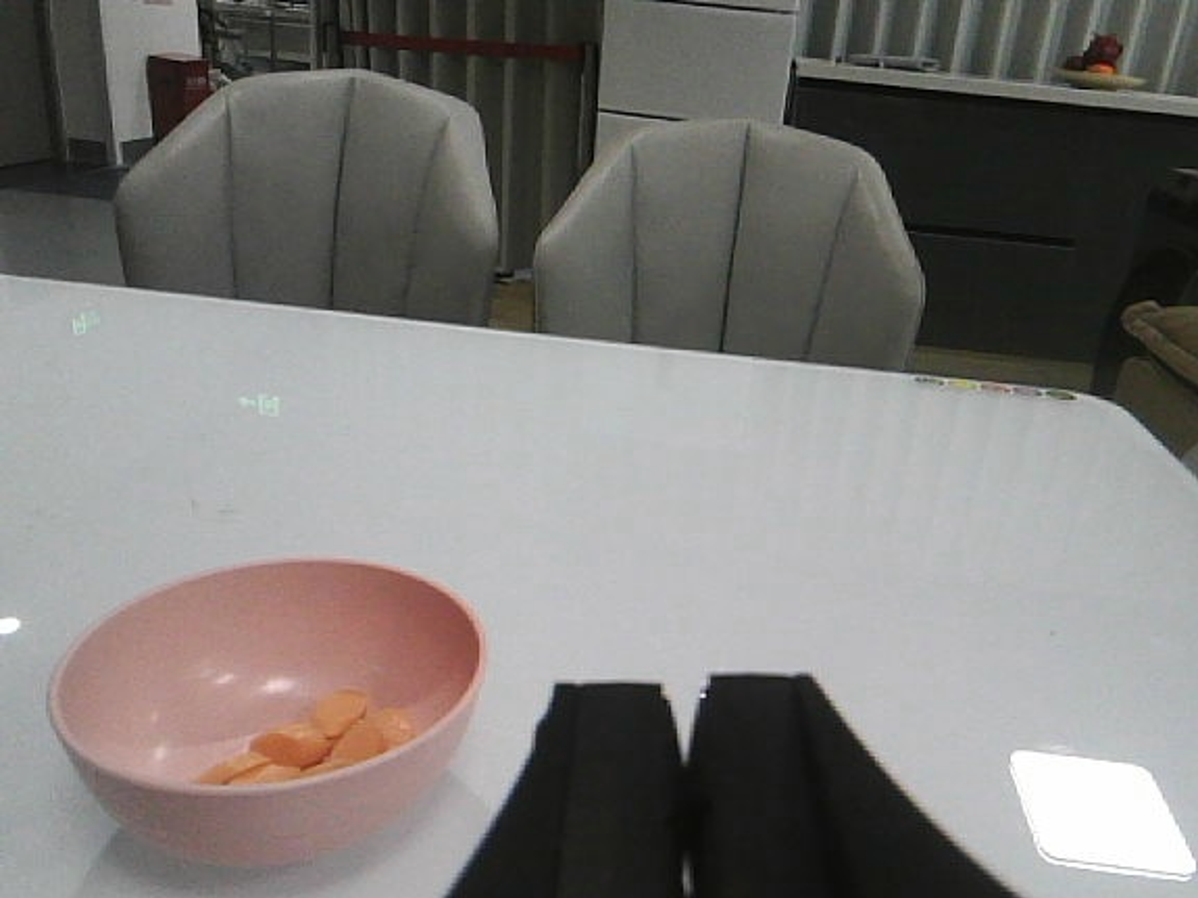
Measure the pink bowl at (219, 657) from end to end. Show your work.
Physical size ≈ 12.3 cm
Opposite edges: (51, 712), (469, 712)
Size in pixels = 469 - 51 = 418 px
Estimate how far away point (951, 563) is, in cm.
57.6
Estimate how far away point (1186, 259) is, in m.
1.693
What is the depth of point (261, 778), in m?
0.345
